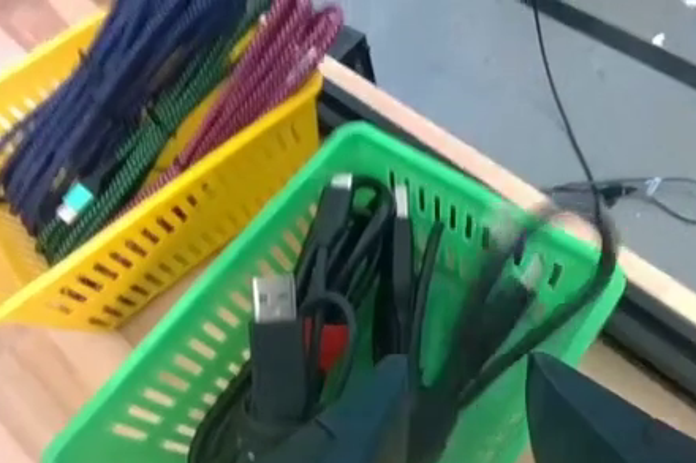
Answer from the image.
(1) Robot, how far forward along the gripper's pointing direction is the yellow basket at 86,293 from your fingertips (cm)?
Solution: Roughly 8.5 cm
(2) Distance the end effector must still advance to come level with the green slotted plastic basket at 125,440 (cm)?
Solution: Roughly 4.1 cm
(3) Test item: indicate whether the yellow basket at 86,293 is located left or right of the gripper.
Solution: Left
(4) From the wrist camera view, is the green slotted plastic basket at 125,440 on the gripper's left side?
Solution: Yes
